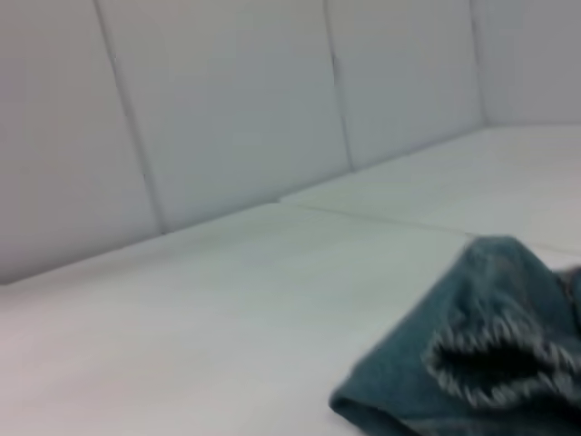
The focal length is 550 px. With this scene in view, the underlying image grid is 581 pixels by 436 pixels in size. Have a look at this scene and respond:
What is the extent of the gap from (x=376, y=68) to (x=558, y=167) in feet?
1.275

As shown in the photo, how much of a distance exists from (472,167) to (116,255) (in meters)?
0.598

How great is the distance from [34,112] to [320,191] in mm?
473

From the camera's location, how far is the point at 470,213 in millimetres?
692

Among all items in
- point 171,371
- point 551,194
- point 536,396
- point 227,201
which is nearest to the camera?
point 536,396

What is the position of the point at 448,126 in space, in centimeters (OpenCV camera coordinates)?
(32.7, -20.1, 119.5)

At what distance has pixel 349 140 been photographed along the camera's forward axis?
3.452ft

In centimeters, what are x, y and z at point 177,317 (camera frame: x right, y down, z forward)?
(-11.7, 9.6, 54.1)

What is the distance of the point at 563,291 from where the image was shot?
1.020 feet

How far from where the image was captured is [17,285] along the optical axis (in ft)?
2.505

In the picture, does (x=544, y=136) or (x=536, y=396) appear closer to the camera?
(x=536, y=396)

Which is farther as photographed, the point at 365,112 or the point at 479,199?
the point at 365,112

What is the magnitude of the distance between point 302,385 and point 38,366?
260 mm

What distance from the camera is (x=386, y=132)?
1.099 metres

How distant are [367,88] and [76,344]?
728mm

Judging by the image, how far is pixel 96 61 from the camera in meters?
0.785

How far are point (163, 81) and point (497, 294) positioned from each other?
2.265 feet

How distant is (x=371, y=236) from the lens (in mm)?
679

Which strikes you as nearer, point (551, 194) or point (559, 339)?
point (559, 339)

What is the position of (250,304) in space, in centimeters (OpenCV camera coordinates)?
(-4.6, 8.4, 53.7)

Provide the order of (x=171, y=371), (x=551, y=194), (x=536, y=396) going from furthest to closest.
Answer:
1. (x=551, y=194)
2. (x=171, y=371)
3. (x=536, y=396)

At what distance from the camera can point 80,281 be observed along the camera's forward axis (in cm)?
72.9

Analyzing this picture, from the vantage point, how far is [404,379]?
287mm
